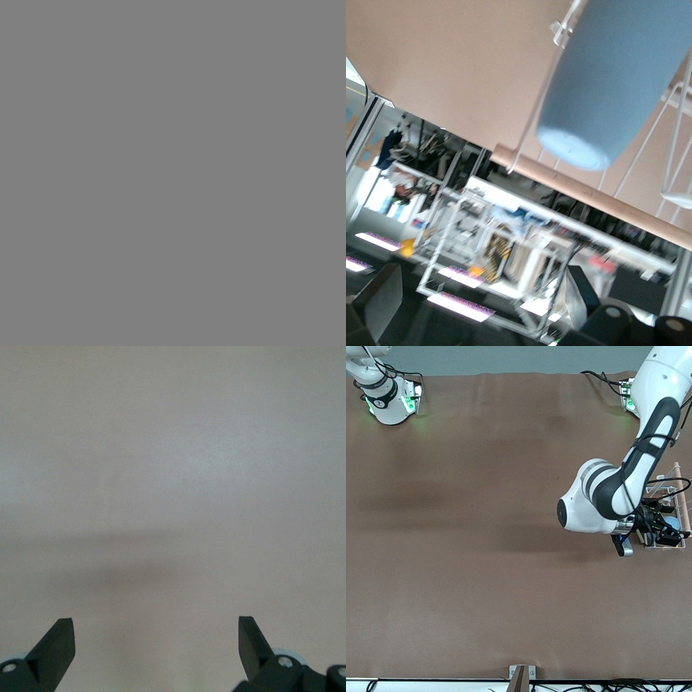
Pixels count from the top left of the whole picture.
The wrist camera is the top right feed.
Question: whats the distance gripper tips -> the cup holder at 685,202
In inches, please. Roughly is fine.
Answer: roughly 6 inches

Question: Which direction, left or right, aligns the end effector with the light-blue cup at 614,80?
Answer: right

